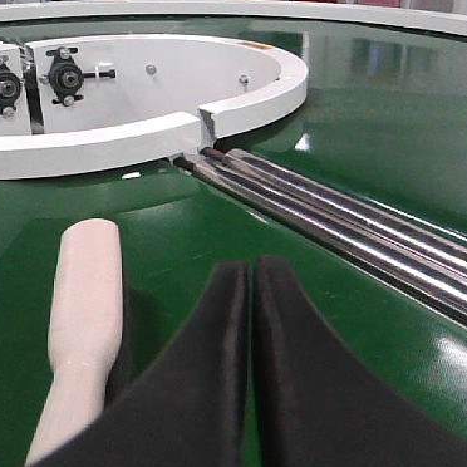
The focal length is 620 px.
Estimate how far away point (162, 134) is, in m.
0.657
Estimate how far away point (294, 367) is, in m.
0.079
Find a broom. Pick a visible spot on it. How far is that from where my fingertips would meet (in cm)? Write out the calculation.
Where the fingertips would meet: at (246, 304), depth ~ 12.0 cm
Broom: at (88, 295), depth ~ 33.4 cm
Forward = object depth - fingertip depth = 33.4 - 12.0 = 21.4 cm
Right of the fingertips ~ -8.4 cm
Down from the fingertips ~ 4.8 cm
Straight-line distance = sqrt(forward**2 + right**2 + down**2) = sqrt(21.4**2 + (-8.4)**2 + 4.8**2) = 23.5 cm
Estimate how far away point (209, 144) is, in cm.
70.4
